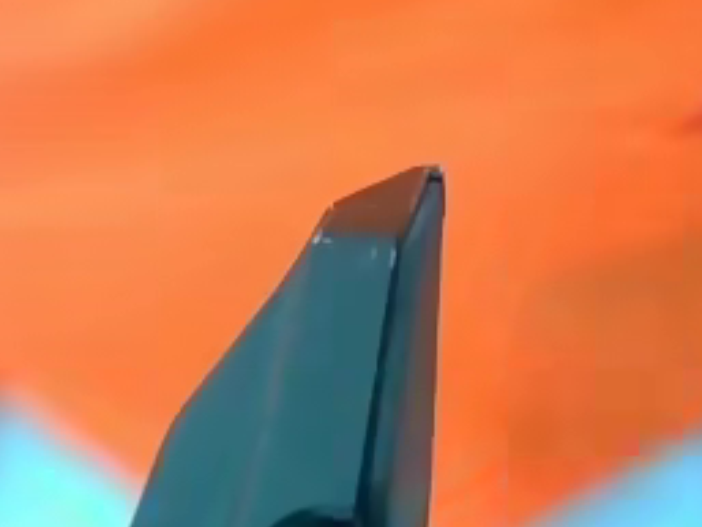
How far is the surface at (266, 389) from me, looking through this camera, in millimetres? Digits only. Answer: 71
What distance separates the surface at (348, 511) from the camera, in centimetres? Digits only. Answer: 6.2
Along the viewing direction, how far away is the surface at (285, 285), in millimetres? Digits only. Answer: 77
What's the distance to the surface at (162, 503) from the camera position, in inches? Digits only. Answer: 2.6
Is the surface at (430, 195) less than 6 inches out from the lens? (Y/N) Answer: Y.
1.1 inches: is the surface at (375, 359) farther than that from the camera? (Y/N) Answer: Y.
